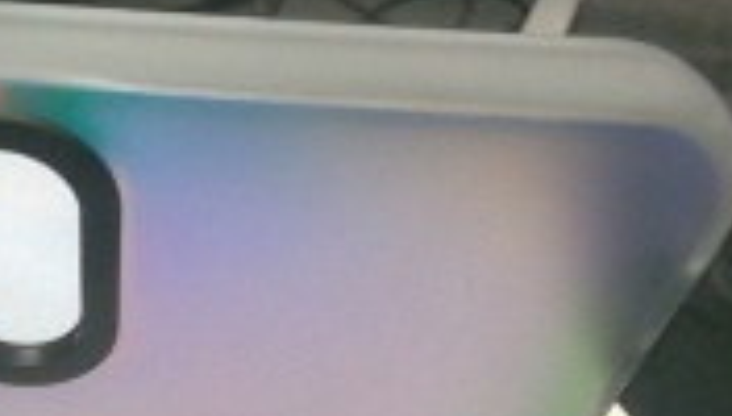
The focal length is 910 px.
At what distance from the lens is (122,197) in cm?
6.1

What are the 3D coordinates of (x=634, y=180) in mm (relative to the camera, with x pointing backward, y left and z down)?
(-67, -18, -2)

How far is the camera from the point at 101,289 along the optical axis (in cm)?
6.7

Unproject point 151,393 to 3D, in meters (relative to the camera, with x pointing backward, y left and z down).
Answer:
(-0.075, 0.018, 0.016)

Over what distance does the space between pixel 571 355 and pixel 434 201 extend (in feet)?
0.069

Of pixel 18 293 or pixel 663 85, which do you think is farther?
pixel 18 293

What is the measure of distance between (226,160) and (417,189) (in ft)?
0.045

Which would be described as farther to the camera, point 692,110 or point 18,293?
point 18,293

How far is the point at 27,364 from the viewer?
71 mm

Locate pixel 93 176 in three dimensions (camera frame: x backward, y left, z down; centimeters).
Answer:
(-6.0, 1.9, -0.2)

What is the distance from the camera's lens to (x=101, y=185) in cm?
6.1

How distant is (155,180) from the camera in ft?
0.200

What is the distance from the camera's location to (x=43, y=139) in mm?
58

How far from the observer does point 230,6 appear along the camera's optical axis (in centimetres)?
175.4

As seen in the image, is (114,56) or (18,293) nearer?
(114,56)

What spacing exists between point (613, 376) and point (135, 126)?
0.151ft

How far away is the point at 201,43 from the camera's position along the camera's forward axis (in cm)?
5.9

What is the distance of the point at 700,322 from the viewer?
0.086m

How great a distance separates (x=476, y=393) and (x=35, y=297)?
337 mm
